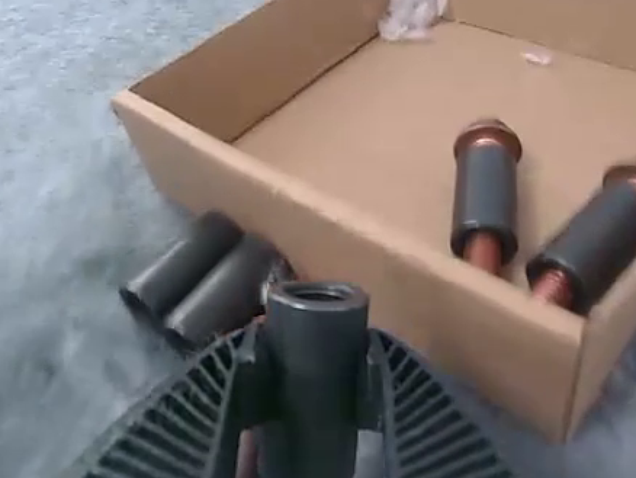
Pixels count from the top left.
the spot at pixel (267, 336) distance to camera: 0.118 meters
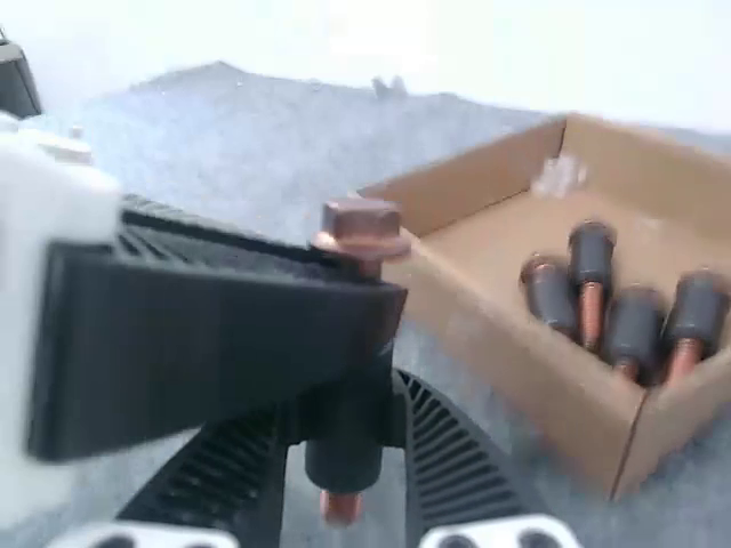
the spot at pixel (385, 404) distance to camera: 0.114 meters
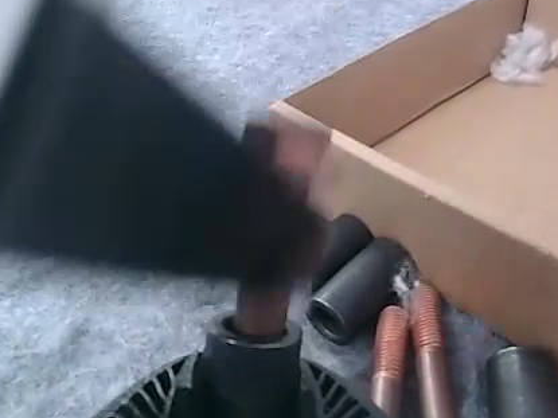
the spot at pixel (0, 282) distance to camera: 0.229 meters
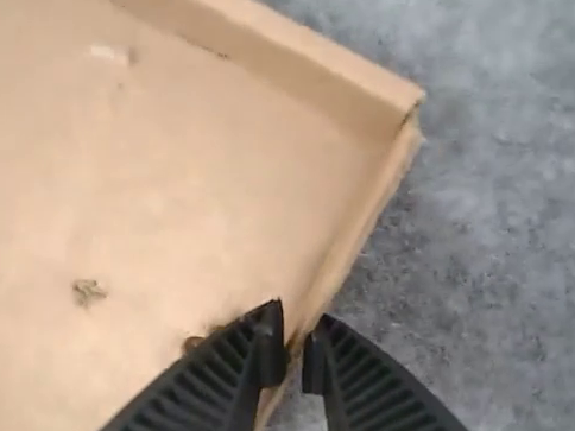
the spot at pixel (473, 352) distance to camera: 0.167 meters
